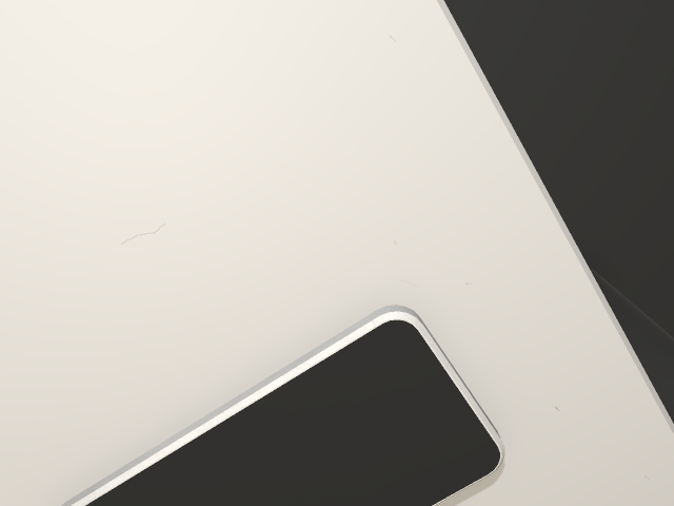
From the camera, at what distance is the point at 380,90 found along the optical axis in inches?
7.08

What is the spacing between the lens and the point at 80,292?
7.74 inches

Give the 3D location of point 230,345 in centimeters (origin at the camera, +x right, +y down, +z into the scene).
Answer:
(-3.3, 2.9, 20.3)

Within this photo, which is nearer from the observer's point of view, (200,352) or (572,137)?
(200,352)

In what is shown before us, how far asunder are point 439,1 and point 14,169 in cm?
12.7

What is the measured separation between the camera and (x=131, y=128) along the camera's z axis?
18.2 centimetres

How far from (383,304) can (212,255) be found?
0.178 feet

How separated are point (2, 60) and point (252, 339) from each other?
10.4 cm

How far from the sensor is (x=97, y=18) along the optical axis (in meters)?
0.17

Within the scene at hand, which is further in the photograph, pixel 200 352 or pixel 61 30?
pixel 200 352

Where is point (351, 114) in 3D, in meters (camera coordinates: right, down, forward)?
(0.004, -0.039, 0.182)

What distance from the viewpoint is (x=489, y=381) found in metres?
0.21

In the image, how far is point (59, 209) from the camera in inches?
7.42

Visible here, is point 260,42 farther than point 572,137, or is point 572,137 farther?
point 572,137

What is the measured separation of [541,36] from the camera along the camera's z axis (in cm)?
87.2

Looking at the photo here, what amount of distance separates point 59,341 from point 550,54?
0.83 m

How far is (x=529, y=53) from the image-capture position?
879mm
